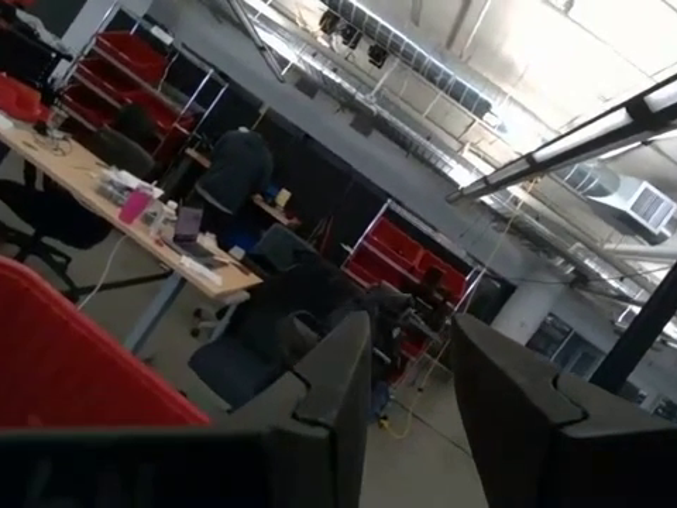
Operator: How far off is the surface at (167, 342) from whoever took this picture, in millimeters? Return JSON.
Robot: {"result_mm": 3104}
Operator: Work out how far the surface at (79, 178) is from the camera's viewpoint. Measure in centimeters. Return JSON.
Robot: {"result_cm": 221.7}
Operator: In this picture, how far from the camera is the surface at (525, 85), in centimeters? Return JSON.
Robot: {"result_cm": 347.9}
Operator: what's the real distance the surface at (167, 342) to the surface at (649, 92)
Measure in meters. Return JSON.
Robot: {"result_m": 2.984}
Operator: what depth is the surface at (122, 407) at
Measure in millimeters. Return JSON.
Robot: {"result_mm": 588}
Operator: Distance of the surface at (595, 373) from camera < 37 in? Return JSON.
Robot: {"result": true}
